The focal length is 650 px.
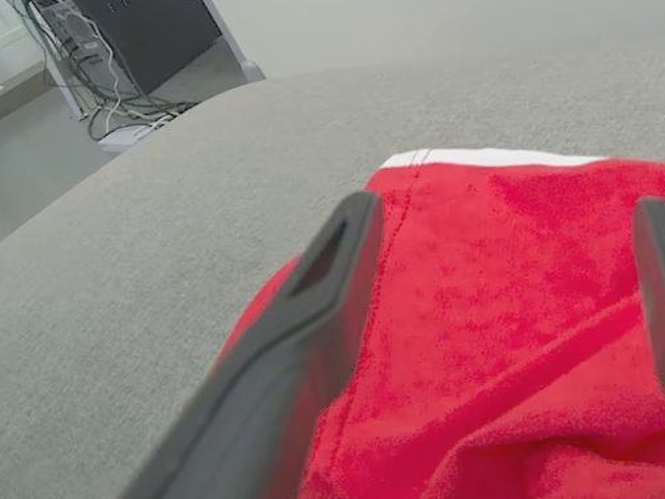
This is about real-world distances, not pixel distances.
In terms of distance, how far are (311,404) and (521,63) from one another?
0.403m

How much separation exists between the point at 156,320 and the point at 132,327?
1.6 cm

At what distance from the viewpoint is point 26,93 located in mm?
2867

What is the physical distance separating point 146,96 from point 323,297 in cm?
227.5

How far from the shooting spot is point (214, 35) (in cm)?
257.1

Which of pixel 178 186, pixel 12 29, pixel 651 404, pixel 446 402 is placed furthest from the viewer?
pixel 12 29

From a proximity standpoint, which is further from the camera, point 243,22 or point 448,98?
point 243,22

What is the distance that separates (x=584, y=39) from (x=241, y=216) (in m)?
0.520

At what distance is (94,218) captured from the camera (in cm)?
52.5

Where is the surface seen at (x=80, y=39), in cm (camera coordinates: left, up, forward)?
(73.5, 63.3, 211.0)

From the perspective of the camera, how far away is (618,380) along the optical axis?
13.1 cm

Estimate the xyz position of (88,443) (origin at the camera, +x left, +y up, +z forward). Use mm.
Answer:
(99, -81, 315)

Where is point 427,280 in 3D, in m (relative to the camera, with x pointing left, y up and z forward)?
(-0.027, -0.009, 0.183)

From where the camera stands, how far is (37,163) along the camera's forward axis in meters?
2.574

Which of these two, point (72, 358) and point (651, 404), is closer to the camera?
point (651, 404)

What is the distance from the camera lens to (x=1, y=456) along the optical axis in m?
0.341

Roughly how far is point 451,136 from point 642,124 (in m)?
0.116

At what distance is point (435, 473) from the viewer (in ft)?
0.459

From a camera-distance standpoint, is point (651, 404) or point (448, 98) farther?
point (448, 98)

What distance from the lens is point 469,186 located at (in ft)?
0.636

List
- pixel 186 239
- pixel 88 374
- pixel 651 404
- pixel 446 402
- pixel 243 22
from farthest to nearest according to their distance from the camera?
pixel 243 22
pixel 186 239
pixel 88 374
pixel 446 402
pixel 651 404

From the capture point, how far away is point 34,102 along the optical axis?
2880mm

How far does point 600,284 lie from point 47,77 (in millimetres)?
3027
